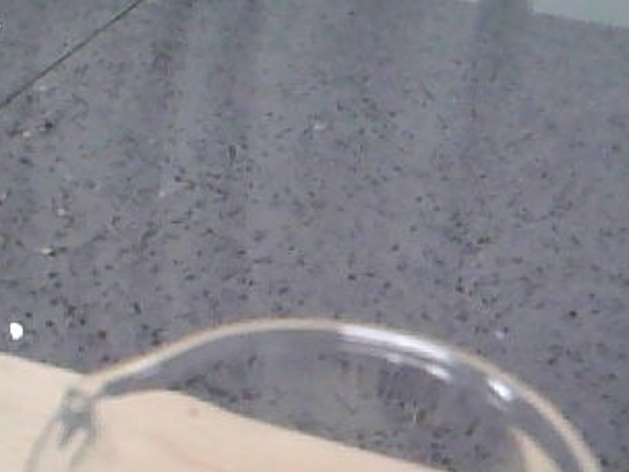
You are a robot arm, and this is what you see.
The actual distance between the spot at pixel (570, 458) and the spot at pixel (9, 433) is close to 122 millimeters.
Between the spot at pixel (510, 222) and the spot at pixel (226, 90), the nearer to the camera turns out to be the spot at pixel (510, 222).
Relative to the camera, the spot at pixel (570, 458) sits at a depth of 89 millimeters.
Ranking the spot at pixel (185, 150) and the spot at pixel (404, 309) by depth, the farther comes out as the spot at pixel (185, 150).
The distance between the lens and the spot at pixel (9, 433) is 182 millimeters.
